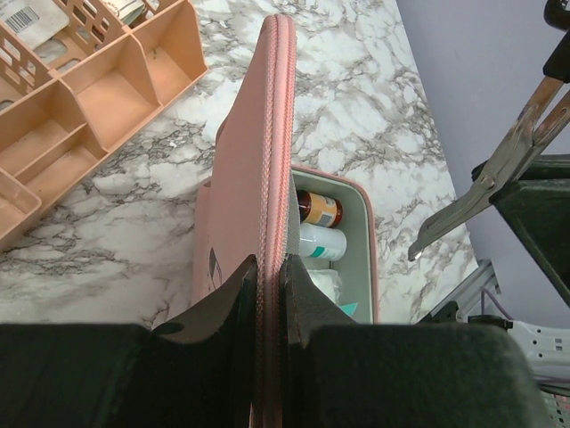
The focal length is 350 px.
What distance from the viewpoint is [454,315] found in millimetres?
717

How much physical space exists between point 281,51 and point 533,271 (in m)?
0.880

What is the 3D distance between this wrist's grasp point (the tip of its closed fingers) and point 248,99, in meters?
0.079

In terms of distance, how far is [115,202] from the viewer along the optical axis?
1.192ft

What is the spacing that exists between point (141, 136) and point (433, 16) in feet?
2.422

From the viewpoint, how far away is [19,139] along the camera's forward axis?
1.027 ft

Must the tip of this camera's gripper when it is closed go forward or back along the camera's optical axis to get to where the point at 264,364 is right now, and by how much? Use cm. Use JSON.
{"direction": "back", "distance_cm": 3.3}

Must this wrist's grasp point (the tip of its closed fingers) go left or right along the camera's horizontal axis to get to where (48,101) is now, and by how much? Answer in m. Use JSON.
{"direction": "left", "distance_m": 0.193}

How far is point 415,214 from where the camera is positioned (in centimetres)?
70.3

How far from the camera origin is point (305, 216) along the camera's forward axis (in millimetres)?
462

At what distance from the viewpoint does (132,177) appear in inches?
14.89

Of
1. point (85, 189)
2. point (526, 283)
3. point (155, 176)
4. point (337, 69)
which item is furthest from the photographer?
point (526, 283)

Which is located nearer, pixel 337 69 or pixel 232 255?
pixel 232 255

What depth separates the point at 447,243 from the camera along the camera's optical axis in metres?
0.761

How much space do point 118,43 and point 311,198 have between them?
0.895 ft

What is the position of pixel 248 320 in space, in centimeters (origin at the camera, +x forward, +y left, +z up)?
(10.0, 1.1, -2.9)

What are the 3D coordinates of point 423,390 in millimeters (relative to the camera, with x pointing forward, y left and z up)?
(30, -12, -15)

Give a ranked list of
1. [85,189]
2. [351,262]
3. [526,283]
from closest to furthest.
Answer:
[85,189]
[351,262]
[526,283]

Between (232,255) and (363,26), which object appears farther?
(363,26)

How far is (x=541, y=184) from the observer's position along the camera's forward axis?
0.134 metres

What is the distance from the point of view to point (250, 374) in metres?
0.105

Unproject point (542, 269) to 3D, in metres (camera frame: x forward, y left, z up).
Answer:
(0.160, -0.118, -0.024)

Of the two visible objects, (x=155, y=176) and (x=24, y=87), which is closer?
(x=24, y=87)

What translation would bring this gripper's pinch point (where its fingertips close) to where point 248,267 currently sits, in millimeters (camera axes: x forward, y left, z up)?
(-26, 7, 1)

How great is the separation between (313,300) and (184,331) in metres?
0.036

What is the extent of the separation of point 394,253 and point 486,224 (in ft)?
1.119

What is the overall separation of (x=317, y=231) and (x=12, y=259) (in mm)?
327
